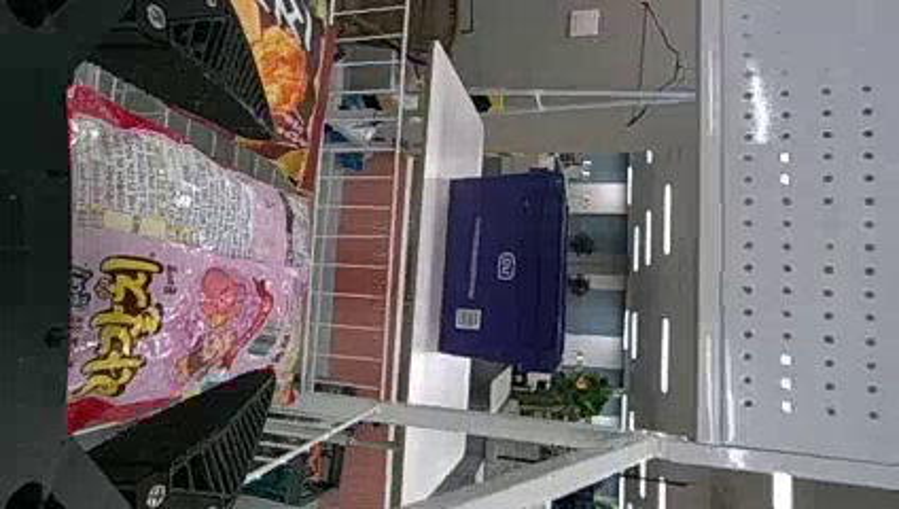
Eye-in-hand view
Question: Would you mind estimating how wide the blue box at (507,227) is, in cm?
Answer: I'd estimate 32.5 centimeters.

